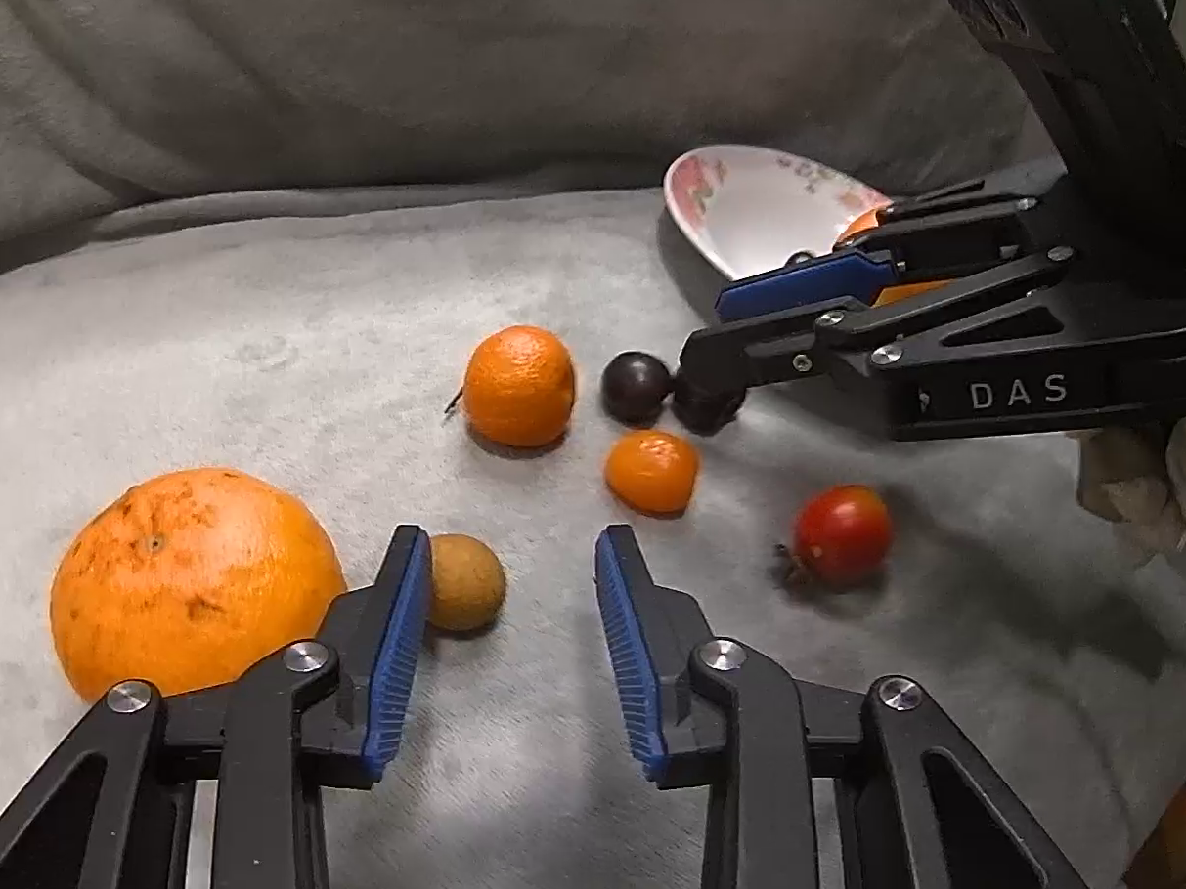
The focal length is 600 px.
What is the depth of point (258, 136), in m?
0.245
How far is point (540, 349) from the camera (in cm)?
17.8
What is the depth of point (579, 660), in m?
0.144
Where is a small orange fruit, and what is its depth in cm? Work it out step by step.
Pixel: (653, 468)
Endpoints: (606, 458), (695, 484)
Apparent size = √((695 - 606)² + (484 - 458)²) = 93 px
True size ≈ 2.8 cm
Depth = focal length · true size / apparent size = 600 · 2.8 / 93 = 18.1 cm
